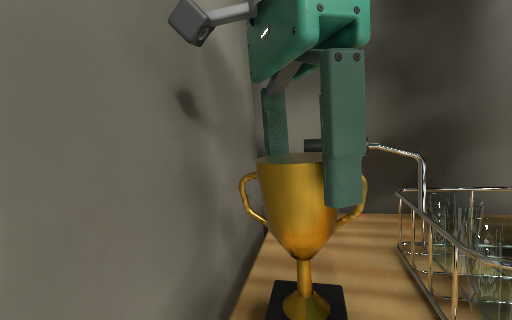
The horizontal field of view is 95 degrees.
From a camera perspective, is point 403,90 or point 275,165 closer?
point 275,165

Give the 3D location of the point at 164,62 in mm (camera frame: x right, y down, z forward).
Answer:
(-90, -96, 231)

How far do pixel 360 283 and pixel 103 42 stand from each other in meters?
0.353

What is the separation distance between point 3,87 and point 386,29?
0.576 m

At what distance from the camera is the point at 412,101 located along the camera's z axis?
0.480 meters

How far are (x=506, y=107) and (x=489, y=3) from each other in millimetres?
194

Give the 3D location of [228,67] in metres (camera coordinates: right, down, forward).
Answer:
(-0.048, -0.161, 0.407)

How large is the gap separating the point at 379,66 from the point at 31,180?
0.560 metres

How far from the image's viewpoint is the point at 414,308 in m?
0.242

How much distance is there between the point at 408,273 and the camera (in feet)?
0.974

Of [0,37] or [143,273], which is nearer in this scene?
[0,37]

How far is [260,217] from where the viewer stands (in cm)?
20.8

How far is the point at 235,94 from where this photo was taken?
437 mm

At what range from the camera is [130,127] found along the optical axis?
0.604 feet

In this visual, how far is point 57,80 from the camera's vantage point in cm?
13.3

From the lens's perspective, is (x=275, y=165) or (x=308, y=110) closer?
(x=275, y=165)

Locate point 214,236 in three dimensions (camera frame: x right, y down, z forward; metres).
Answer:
(-0.057, 0.105, 0.321)

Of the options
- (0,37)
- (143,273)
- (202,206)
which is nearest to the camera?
(0,37)

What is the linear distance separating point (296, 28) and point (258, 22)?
0.071m

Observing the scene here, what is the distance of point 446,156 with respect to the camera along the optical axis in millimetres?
479

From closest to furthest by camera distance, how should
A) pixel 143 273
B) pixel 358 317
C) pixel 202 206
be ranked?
pixel 143 273, pixel 358 317, pixel 202 206

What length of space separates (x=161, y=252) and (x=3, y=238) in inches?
4.72

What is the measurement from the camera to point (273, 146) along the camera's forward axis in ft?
0.787
